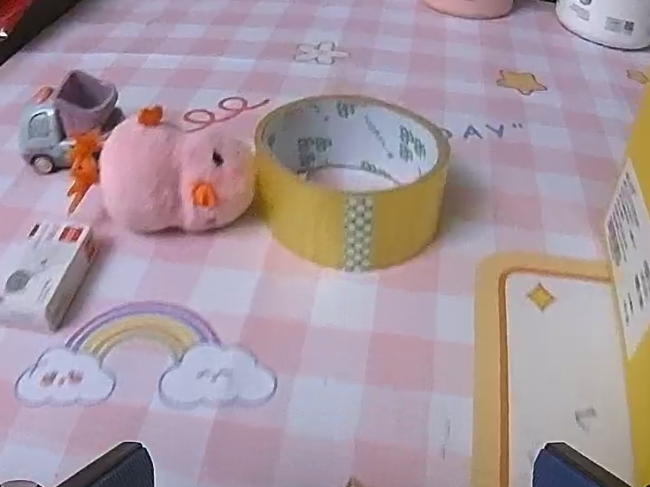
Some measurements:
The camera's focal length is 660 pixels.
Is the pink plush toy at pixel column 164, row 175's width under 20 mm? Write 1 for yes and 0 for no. 0
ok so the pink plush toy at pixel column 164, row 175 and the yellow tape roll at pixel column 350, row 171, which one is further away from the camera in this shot The yellow tape roll is further.
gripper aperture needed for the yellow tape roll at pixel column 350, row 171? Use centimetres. Somewhere near 8.3 cm.
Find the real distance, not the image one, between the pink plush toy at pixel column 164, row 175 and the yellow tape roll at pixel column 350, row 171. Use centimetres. They're about 10.9 cm apart.
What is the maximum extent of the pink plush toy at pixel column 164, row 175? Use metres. About 0.071 m, I think.
